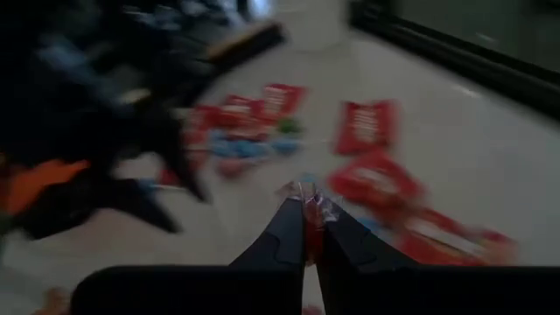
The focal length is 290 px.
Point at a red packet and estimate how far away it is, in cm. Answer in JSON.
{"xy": [368, 123], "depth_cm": 34.9}
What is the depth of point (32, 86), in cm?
17.1
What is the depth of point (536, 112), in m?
0.296
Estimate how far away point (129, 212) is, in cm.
22.8
